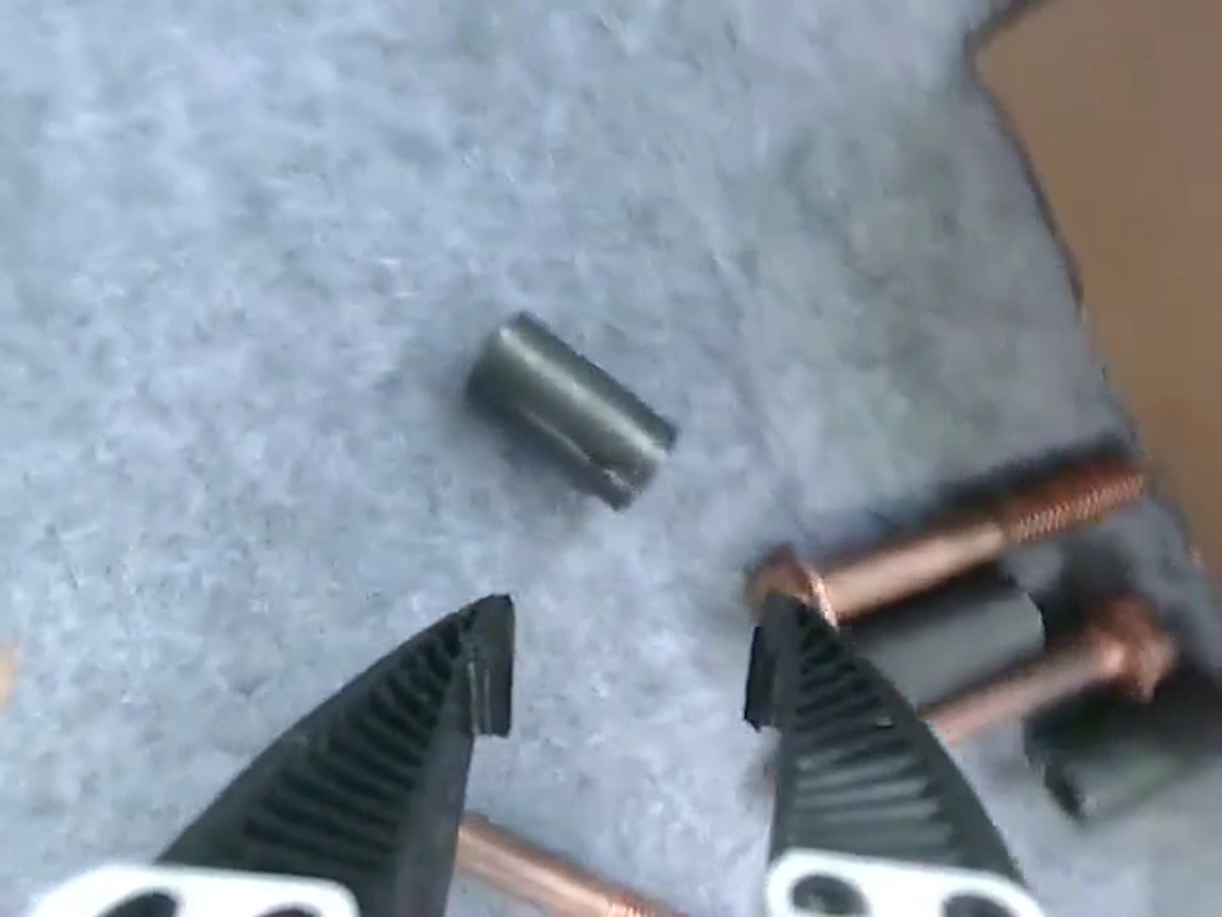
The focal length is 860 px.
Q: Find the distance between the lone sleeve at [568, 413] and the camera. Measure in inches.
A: About 5 inches.
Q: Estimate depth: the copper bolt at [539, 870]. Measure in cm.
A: About 16 centimetres.
